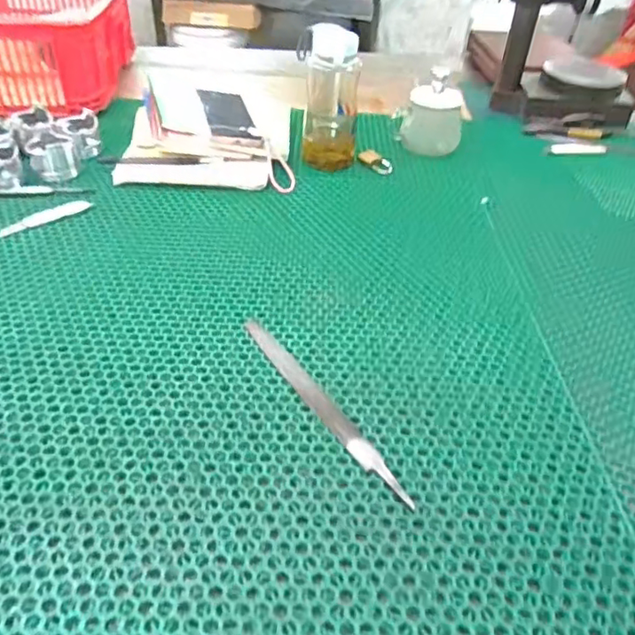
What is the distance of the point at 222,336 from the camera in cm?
55.4

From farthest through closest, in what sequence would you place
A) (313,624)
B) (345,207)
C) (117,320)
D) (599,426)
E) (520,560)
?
(345,207) → (117,320) → (599,426) → (520,560) → (313,624)

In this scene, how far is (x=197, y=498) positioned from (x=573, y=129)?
89.4 cm

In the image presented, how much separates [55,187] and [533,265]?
2.055 feet

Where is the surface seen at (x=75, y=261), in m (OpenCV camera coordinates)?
(-0.269, -0.063, 0.641)

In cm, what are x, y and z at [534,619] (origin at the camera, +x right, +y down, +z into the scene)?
(13.7, 19.1, 36.2)

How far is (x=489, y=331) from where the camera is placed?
1.909 ft

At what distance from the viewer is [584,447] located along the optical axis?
1.543ft

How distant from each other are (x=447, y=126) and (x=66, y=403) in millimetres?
668

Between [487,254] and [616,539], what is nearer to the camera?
[616,539]

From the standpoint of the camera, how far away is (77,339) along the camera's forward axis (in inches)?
21.23

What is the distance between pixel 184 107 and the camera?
837mm

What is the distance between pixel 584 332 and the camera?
0.592 meters

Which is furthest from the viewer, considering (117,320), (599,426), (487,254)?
(487,254)

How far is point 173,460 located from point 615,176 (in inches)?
30.06

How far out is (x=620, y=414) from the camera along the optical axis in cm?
50.6

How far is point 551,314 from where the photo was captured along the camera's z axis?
24.07 inches

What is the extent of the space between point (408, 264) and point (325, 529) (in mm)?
352

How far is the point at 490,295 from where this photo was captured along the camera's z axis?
630 mm

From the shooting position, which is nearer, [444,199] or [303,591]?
[303,591]

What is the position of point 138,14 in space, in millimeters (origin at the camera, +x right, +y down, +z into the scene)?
(-657, -1114, 2122)

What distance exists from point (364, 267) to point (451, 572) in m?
0.358

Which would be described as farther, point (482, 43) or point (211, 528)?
point (482, 43)
